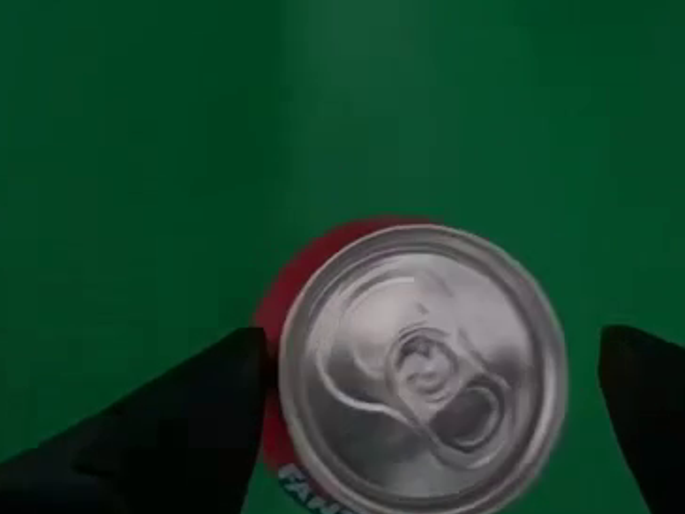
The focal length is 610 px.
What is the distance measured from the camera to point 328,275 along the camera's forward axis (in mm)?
110

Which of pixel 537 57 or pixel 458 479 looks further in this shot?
pixel 537 57

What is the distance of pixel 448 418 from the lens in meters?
0.107

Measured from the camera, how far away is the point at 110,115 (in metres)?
0.232

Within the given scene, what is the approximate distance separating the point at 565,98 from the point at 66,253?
0.700 ft

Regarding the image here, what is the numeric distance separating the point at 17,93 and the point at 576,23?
0.237m

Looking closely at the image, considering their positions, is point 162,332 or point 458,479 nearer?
point 458,479

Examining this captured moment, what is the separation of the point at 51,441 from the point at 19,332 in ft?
0.535

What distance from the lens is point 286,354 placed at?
107 millimetres

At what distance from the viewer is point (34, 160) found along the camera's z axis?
22.4cm

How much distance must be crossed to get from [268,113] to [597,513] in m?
0.202

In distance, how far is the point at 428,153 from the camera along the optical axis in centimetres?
25.0

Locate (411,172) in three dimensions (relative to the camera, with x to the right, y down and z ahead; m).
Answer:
(0.028, -0.035, 0.247)

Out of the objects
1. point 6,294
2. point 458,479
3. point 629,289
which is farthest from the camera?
point 629,289

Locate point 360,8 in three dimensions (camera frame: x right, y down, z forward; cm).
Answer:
(0.8, -10.6, 25.8)

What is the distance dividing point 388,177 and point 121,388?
0.126 m

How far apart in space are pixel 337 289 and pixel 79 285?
142 millimetres

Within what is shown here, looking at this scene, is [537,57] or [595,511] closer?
[595,511]

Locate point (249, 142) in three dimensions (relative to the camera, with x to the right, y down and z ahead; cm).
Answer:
(-3.6, -4.5, 23.8)

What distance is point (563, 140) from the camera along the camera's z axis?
0.857 feet

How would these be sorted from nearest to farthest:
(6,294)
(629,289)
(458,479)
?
(458,479), (6,294), (629,289)

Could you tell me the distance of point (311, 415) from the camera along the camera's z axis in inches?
4.15

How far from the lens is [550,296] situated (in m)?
0.246
